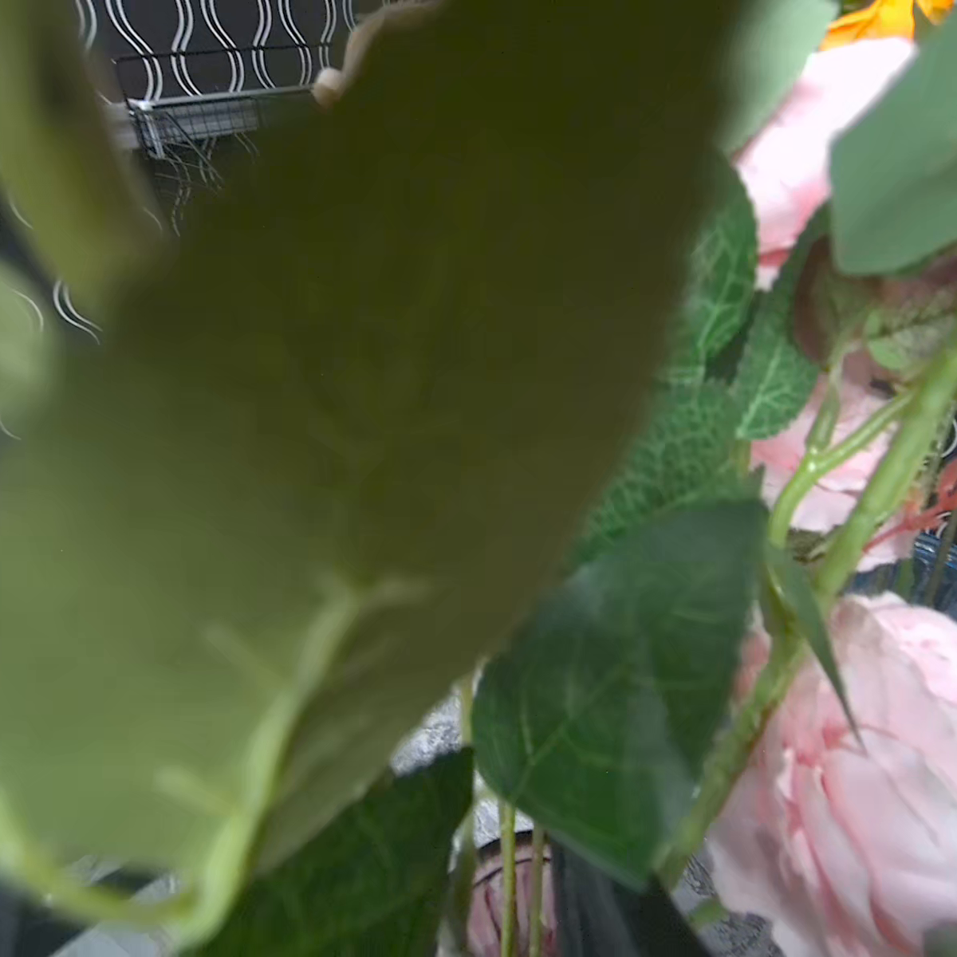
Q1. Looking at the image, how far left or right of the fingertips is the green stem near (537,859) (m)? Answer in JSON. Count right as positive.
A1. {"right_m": 0.009}

